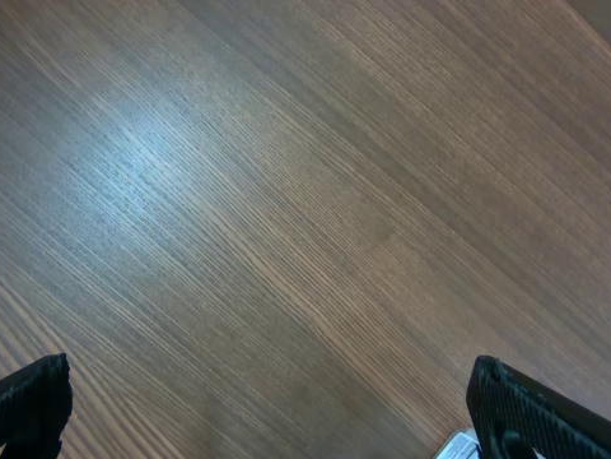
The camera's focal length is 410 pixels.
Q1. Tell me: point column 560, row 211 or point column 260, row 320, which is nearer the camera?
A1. point column 260, row 320

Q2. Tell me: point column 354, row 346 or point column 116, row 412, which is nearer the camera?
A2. point column 116, row 412

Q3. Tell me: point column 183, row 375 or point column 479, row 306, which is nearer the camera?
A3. point column 183, row 375

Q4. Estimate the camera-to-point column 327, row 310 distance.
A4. 0.307 meters

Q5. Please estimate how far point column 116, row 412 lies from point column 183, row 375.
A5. 0.049 meters

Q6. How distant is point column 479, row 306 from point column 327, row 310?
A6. 0.123 meters

